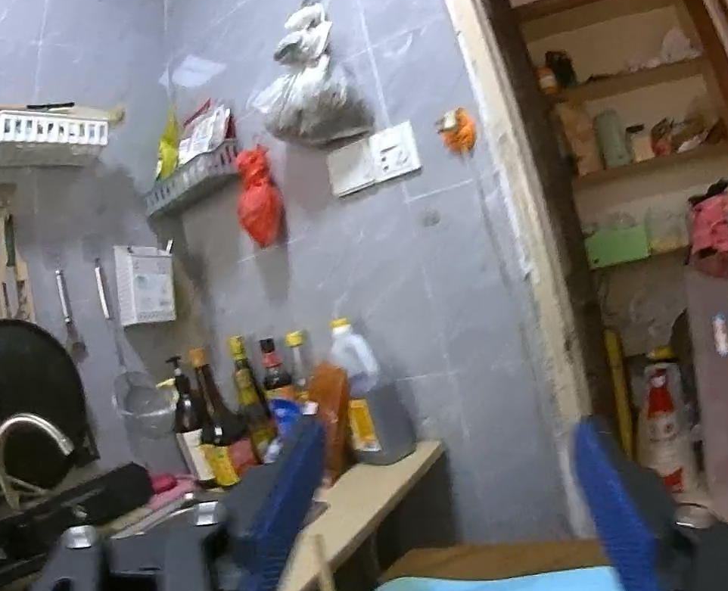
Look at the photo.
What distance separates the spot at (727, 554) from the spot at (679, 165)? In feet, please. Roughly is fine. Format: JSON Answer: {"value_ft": 7}
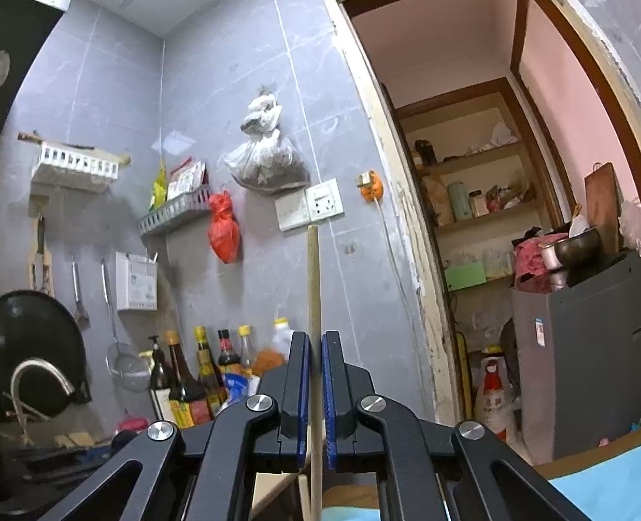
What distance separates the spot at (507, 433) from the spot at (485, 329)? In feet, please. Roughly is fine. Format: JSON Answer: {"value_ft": 2}
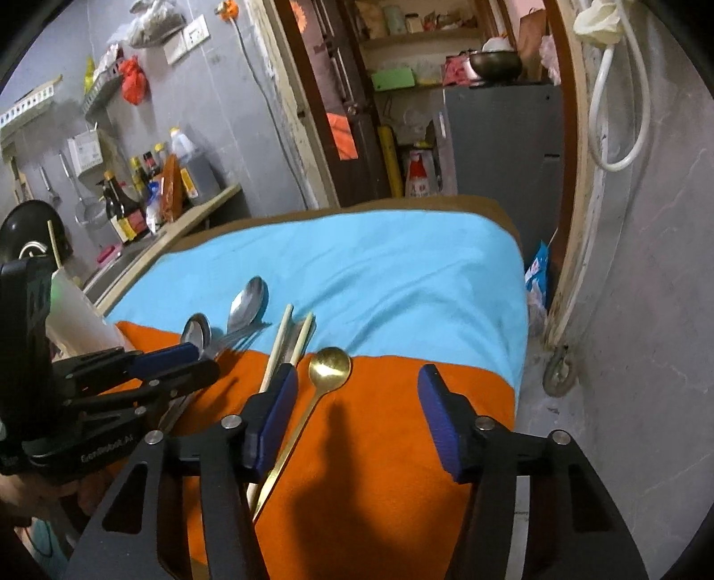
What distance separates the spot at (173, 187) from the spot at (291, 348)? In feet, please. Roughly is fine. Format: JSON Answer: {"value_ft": 2}
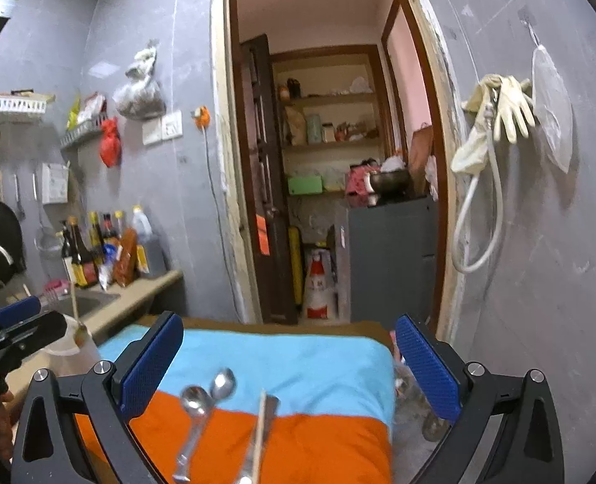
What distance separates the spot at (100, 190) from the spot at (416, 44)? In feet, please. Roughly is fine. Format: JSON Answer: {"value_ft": 5}
